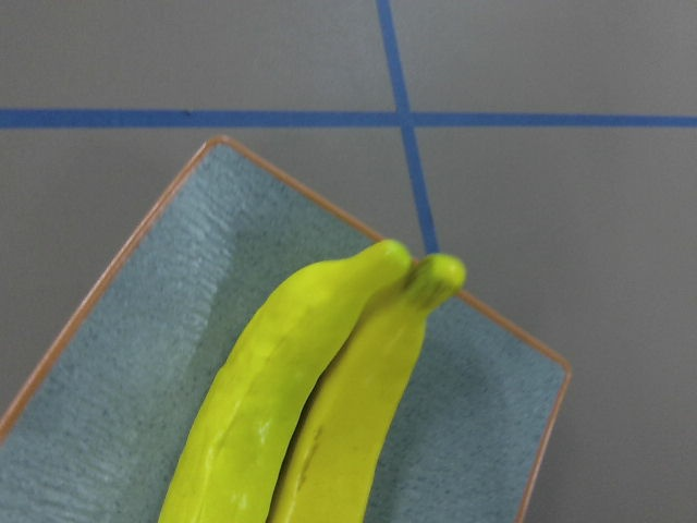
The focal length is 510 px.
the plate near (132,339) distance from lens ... 19cm
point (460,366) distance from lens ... 25cm
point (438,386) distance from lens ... 24cm
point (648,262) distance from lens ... 39cm
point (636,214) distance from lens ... 40cm
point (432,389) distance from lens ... 24cm
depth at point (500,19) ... 38cm
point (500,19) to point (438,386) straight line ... 29cm
